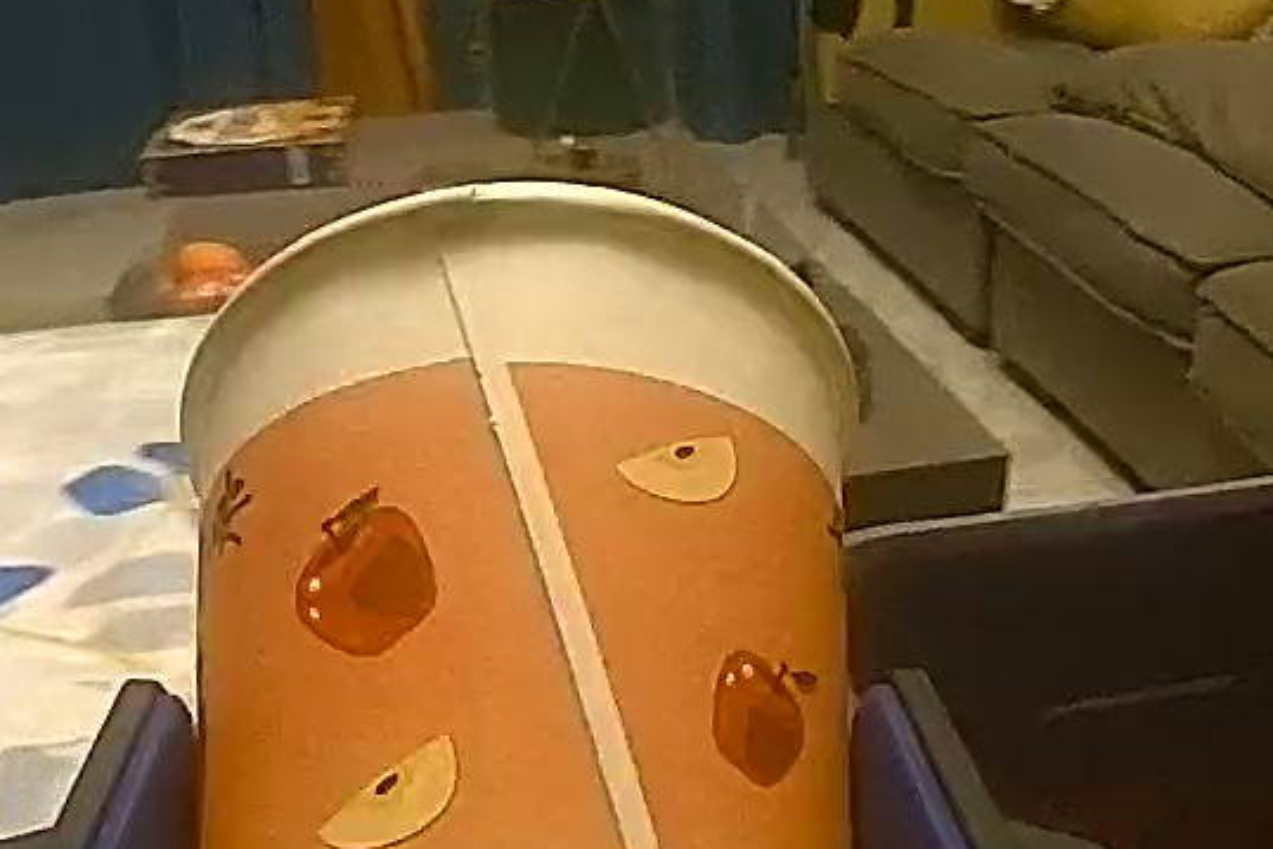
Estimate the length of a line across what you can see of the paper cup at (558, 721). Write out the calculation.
Actual span ≈ 5.0 cm
Edge pixels: (202, 721), (845, 721)
Span in pixels = 845 − 202 = 643 px
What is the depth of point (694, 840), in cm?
9.7
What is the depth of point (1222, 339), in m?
1.416
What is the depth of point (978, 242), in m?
2.108
